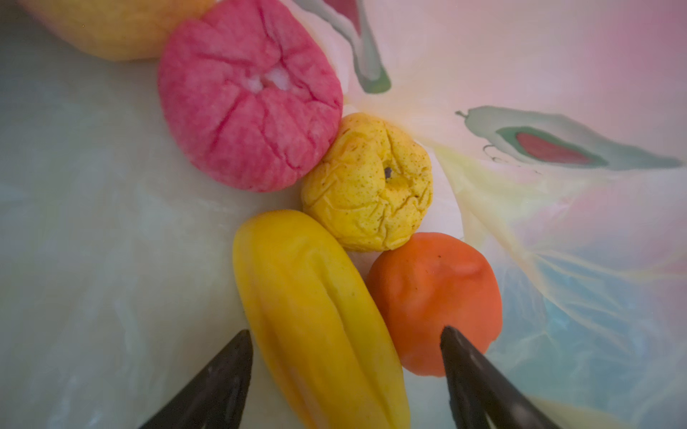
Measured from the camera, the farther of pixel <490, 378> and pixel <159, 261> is pixel <159, 261>.
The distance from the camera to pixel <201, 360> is 0.10 meters.
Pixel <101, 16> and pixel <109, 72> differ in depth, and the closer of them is pixel <101, 16>.
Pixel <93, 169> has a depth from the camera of 0.09 meters.
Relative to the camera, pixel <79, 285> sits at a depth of 0.09 meters.
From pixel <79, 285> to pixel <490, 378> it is 0.14 meters.
